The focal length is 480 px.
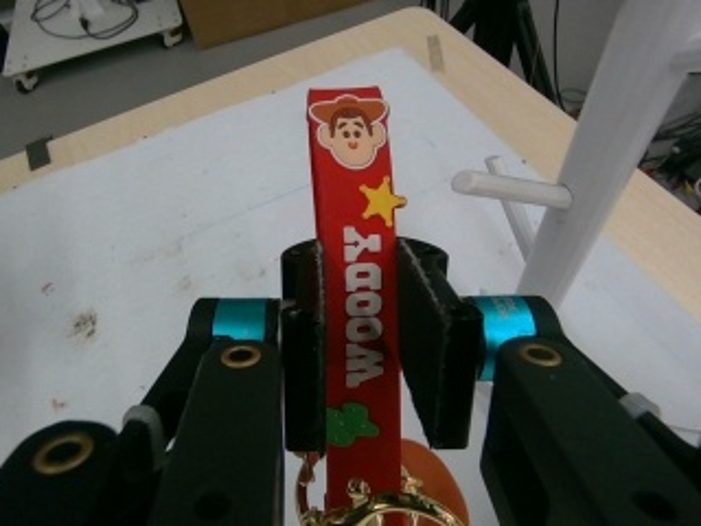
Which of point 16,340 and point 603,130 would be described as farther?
point 16,340

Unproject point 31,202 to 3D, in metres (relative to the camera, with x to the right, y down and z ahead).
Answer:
(-0.275, -0.052, 0.387)

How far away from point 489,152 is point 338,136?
11.38 inches

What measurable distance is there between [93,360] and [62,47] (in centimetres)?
178.7

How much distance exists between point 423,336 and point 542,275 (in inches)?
5.11

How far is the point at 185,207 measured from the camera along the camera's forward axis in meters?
0.369

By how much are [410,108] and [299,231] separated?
156 mm

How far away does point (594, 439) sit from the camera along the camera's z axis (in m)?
0.055

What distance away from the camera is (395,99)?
42.0 cm

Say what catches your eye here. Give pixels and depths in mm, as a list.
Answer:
- strap (355,272): 107 mm

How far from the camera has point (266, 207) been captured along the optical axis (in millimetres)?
361

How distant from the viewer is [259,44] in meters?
1.663

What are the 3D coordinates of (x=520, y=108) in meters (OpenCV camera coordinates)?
(0.137, -0.126, 0.400)

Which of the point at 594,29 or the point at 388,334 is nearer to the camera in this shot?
the point at 388,334

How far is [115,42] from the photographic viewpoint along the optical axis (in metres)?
1.594

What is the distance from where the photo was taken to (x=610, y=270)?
0.305 metres

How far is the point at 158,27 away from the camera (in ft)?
5.326

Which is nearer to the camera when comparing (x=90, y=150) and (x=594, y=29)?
(x=90, y=150)
